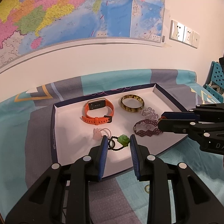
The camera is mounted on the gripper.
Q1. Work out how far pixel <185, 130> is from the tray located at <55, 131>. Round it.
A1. about 22 centimeters

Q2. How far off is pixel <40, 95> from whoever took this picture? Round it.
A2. about 27 centimeters

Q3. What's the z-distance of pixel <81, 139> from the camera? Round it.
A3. about 19 centimeters

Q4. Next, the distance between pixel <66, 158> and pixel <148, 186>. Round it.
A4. about 15 centimeters

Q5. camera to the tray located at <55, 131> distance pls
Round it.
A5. about 19 centimeters

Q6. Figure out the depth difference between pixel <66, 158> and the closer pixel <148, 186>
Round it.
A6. about 3 centimeters

